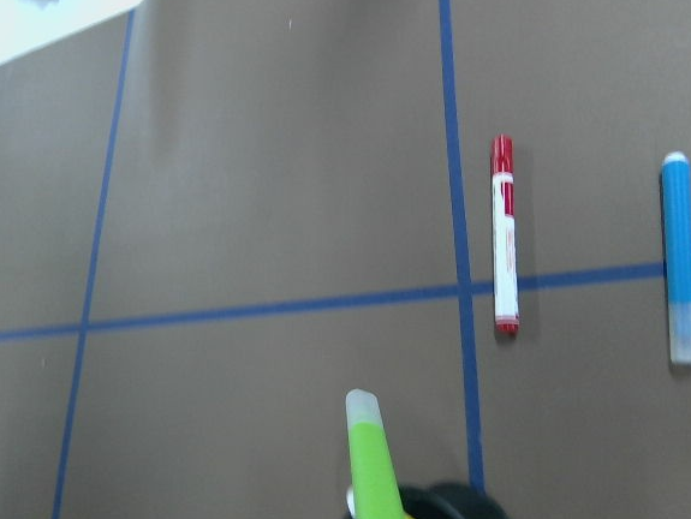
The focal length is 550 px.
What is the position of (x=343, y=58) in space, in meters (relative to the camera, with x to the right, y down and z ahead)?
(-0.002, -0.203, 0.555)

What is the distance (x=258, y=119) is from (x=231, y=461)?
337mm

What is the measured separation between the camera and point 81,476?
1.739 ft

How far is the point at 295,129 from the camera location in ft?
1.816

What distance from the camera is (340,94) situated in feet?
1.778

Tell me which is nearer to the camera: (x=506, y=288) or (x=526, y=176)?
(x=506, y=288)

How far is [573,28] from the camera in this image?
45.4cm

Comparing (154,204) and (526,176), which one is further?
(154,204)

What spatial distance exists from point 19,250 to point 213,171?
0.988ft

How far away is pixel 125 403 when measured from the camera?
535 mm

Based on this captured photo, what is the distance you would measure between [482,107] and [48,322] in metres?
0.517

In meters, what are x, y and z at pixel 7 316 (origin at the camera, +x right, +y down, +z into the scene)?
(-0.404, 0.068, 0.660)

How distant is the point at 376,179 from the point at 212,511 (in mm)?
312

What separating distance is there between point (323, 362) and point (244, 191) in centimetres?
20.2

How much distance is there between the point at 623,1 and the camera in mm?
442

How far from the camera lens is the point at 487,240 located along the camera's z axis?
16.87 inches

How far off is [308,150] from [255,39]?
0.594 feet

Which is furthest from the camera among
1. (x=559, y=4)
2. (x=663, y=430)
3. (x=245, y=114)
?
(x=245, y=114)

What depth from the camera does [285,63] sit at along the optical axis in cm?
59.0

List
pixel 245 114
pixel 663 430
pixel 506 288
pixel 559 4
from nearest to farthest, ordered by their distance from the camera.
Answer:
pixel 663 430 < pixel 506 288 < pixel 559 4 < pixel 245 114

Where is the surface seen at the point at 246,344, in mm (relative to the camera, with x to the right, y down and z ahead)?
(-88, 76, 495)

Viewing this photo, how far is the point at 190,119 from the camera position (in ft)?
2.064

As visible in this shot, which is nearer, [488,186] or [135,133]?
[488,186]
